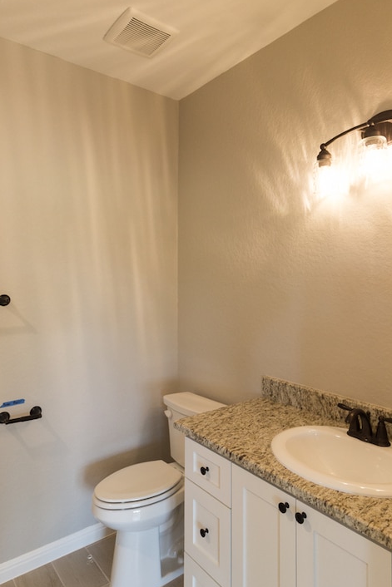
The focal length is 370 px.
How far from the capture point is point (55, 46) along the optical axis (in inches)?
71.8

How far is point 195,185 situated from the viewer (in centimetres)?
229

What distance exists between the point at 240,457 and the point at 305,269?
83cm

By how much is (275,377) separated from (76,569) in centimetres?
140

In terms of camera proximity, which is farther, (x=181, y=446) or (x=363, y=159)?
(x=181, y=446)

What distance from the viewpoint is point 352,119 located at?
1.43 metres

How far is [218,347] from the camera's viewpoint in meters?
2.15

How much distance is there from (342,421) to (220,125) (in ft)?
5.38

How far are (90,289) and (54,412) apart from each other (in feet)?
2.19

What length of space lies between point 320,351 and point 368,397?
257 millimetres

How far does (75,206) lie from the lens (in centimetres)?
203

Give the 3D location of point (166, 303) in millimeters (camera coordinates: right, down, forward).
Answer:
(-185, 61, 2430)

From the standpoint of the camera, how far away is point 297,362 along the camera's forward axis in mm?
1698

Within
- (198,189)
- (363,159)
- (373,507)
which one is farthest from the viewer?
(198,189)

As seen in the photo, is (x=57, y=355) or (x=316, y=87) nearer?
(x=316, y=87)

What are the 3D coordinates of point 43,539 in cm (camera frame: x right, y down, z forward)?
(-78, 126, 204)

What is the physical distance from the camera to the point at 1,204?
181cm

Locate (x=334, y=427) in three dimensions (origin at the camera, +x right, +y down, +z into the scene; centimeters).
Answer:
(52, 50, 143)

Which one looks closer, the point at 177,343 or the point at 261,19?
the point at 261,19

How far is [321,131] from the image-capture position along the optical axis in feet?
5.07

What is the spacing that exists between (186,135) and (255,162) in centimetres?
70

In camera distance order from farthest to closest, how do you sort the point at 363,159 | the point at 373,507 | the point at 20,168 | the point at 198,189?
the point at 198,189, the point at 20,168, the point at 363,159, the point at 373,507

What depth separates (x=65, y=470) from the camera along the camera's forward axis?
208 cm
